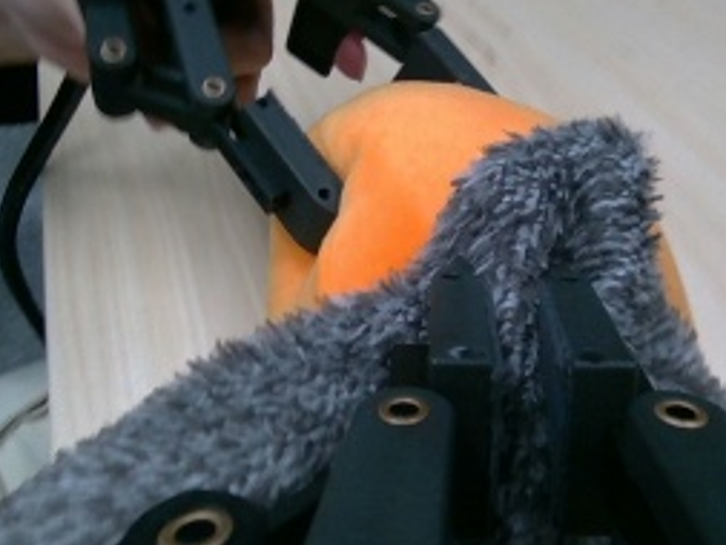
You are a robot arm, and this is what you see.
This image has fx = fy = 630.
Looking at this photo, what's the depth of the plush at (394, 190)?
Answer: Approximately 12.4 centimetres.
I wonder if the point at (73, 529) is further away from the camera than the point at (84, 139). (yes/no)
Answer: no
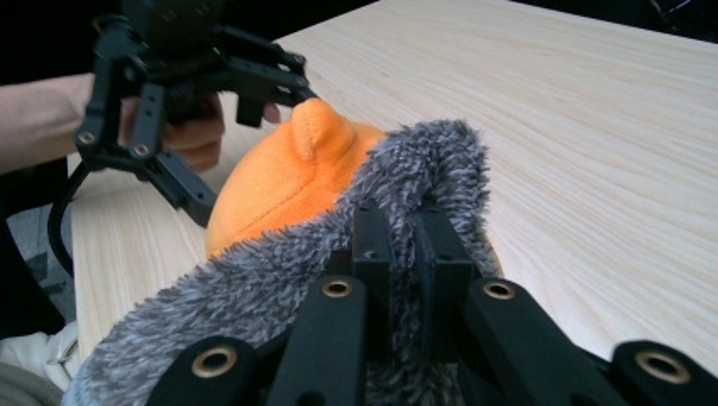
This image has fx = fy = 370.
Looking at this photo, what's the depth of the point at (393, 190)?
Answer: Approximately 10.8 centimetres.
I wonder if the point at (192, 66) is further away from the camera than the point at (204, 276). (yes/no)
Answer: yes
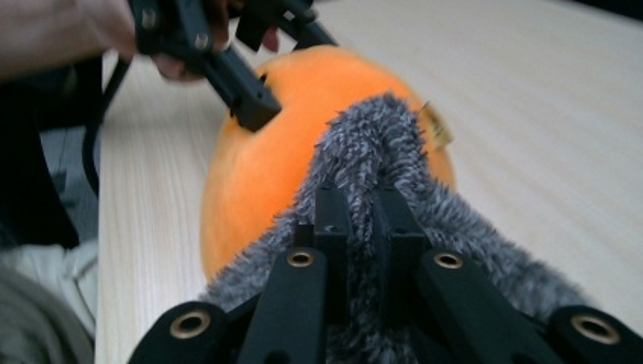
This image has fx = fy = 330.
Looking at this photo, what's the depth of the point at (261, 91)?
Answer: Approximately 14.4 centimetres.
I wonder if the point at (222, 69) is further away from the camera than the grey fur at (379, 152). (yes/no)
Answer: yes
